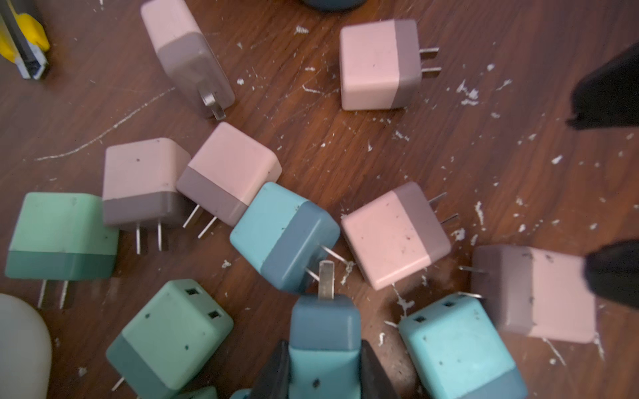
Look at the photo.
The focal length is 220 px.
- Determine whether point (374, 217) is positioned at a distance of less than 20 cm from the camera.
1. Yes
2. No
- 1
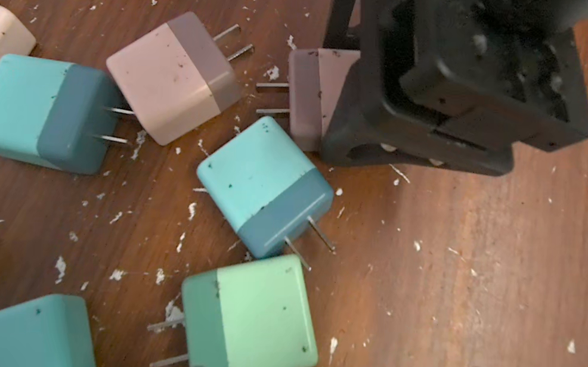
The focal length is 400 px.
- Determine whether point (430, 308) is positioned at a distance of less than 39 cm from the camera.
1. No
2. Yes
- 2
